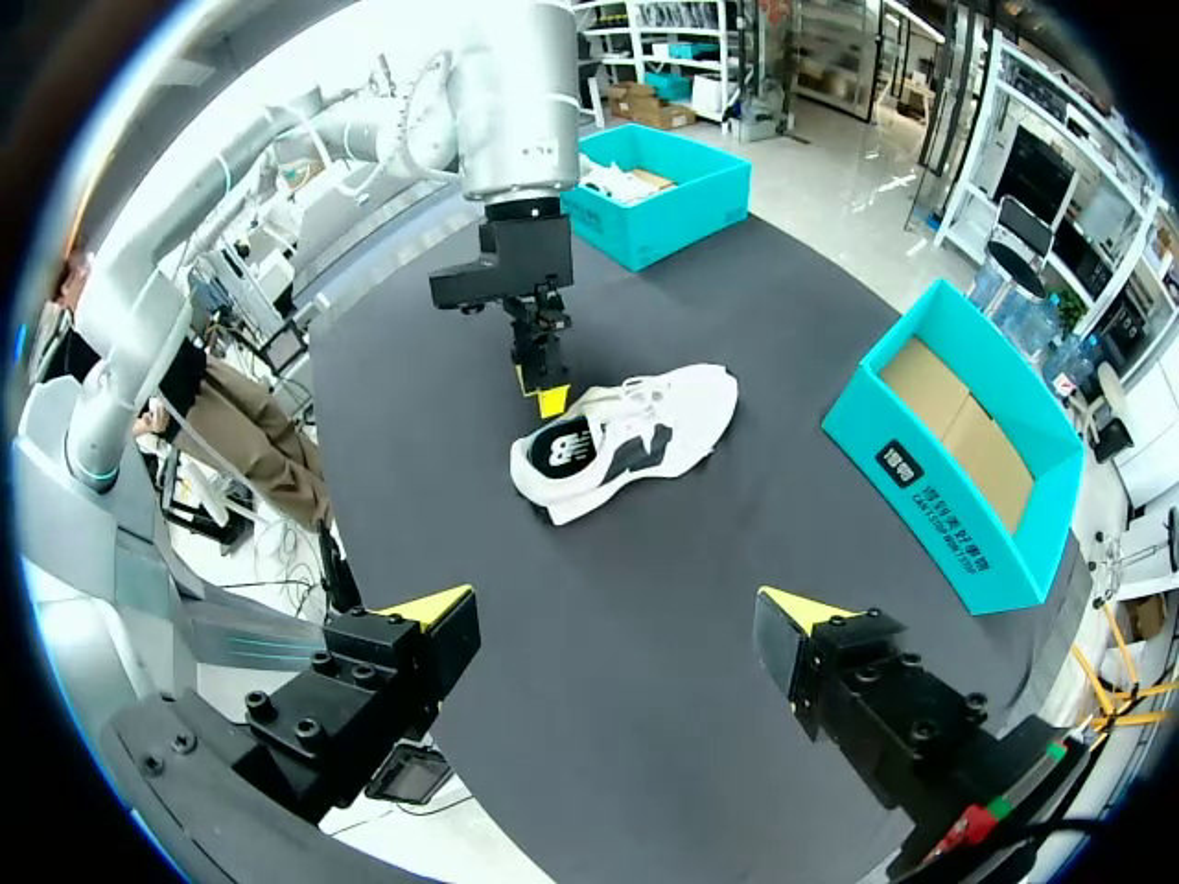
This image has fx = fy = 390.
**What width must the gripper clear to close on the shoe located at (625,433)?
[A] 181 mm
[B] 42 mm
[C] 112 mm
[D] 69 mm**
C

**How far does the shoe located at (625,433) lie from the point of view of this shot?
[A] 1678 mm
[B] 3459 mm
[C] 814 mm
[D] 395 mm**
D

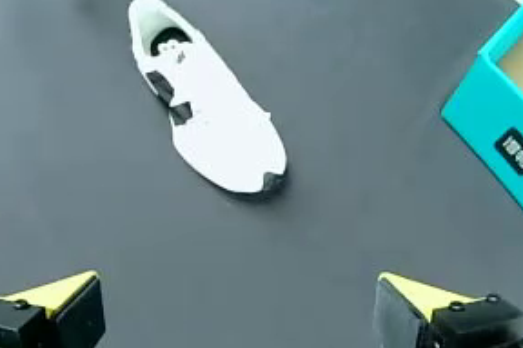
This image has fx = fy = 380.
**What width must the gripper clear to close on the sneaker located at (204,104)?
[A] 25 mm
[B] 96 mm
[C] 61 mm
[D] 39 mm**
B

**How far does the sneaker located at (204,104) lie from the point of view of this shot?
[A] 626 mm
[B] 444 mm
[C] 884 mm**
B

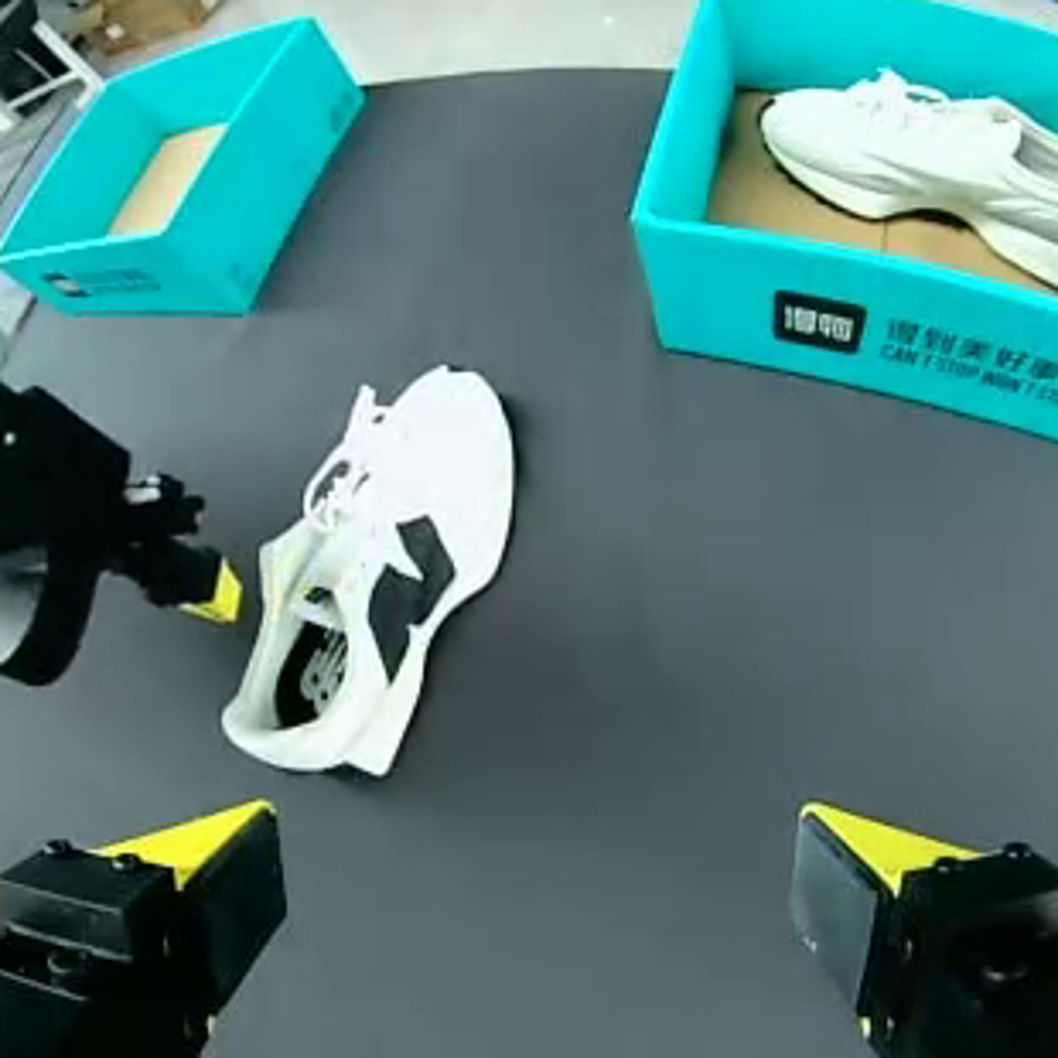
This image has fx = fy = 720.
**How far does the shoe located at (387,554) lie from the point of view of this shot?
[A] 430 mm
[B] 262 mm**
A

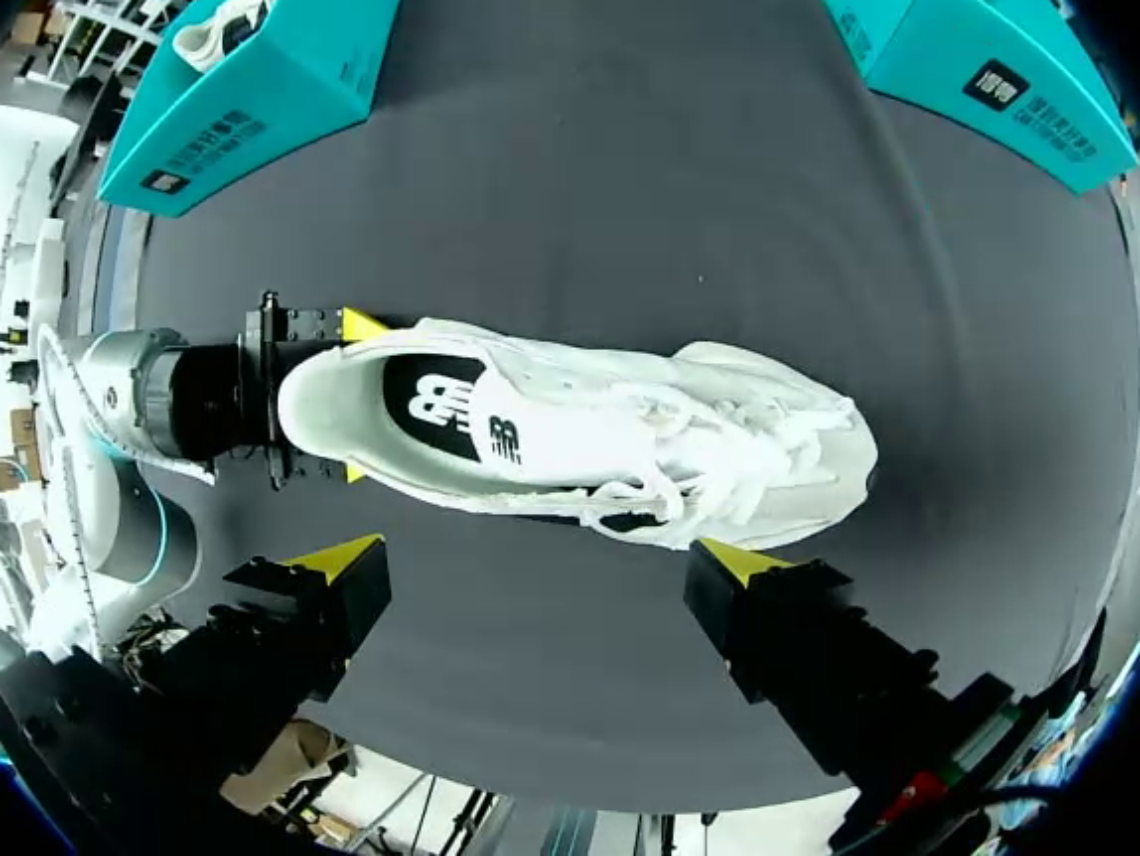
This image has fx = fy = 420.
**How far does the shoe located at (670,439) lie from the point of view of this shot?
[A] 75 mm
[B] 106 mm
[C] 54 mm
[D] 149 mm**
D

